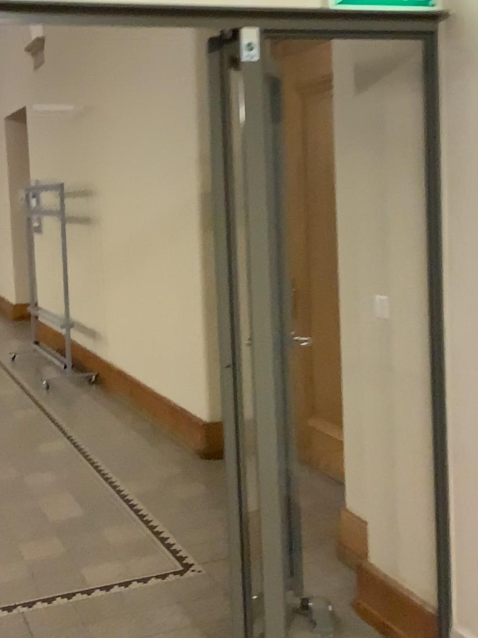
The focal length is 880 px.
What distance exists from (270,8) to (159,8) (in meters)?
0.33

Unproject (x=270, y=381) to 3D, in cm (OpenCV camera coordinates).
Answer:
(9, 18, 262)

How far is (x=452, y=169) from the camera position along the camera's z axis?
271 centimetres

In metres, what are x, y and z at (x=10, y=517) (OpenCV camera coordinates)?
(-1.16, 1.00, 4.46)

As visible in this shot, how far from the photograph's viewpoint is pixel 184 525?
171 inches

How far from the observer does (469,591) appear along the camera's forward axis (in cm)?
290

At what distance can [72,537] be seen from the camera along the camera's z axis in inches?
166

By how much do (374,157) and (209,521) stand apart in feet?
6.96

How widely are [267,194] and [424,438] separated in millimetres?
1023

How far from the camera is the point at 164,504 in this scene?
4.60 meters

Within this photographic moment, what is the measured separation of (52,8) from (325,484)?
1656mm

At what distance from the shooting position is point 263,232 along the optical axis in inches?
101

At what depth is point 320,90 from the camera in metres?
3.76

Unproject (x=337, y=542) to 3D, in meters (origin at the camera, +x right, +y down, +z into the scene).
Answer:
(0.32, 0.73, 2.98)

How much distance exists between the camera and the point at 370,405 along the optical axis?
128 inches

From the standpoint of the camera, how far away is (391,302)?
3.07 meters
